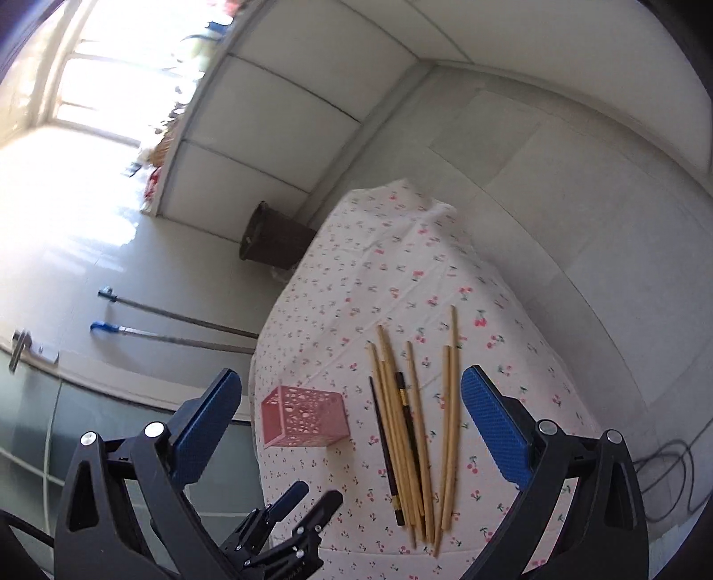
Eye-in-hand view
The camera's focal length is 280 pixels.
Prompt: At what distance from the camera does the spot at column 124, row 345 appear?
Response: 61.2 cm

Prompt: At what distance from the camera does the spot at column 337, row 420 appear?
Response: 34.2 cm

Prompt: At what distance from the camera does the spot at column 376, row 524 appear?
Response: 25.1 cm

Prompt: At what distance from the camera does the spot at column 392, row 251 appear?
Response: 37.6 cm

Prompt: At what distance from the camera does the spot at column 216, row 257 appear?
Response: 113.7 cm

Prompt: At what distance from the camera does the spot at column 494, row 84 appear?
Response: 57.6 cm

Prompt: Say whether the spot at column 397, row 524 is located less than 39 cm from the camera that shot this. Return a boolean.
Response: True

